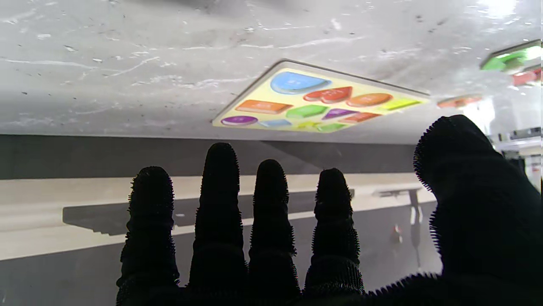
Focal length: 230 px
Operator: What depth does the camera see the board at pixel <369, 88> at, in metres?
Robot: Approximately 0.243 m.
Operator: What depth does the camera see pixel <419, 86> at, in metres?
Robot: Approximately 0.253 m.
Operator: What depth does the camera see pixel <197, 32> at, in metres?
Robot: Approximately 0.134 m.
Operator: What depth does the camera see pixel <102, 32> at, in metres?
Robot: Approximately 0.127 m.
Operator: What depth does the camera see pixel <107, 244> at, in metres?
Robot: Approximately 0.341 m.
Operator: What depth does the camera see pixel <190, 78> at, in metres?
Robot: Approximately 0.189 m.
